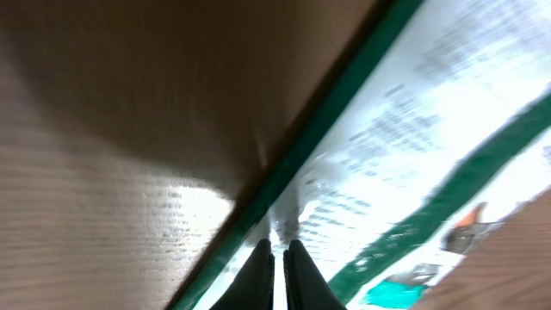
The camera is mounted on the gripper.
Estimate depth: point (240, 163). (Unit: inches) 3.1 in
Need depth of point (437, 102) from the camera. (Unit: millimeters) 75 mm
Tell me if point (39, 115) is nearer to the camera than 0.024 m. No
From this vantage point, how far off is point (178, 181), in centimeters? 7.9 cm
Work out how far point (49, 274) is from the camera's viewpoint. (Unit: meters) 0.087 m
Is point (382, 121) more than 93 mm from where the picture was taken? No
